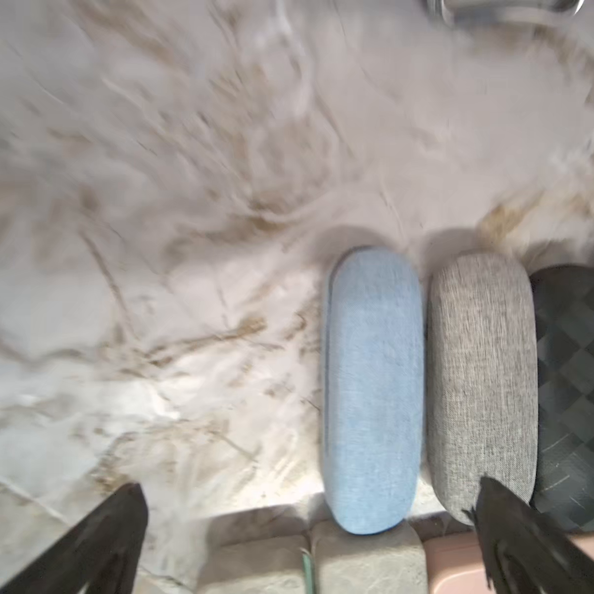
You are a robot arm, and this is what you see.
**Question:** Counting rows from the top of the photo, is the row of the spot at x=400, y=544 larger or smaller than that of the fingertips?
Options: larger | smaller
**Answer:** larger

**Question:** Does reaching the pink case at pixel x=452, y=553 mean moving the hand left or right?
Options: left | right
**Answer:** right

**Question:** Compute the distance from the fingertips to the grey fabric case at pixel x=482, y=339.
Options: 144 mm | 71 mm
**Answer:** 144 mm

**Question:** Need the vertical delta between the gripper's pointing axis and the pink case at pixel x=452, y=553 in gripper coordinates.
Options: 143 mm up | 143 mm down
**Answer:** 143 mm down

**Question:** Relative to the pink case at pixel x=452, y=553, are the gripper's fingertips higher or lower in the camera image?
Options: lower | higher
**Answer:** higher

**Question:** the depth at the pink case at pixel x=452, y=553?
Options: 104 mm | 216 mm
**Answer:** 216 mm

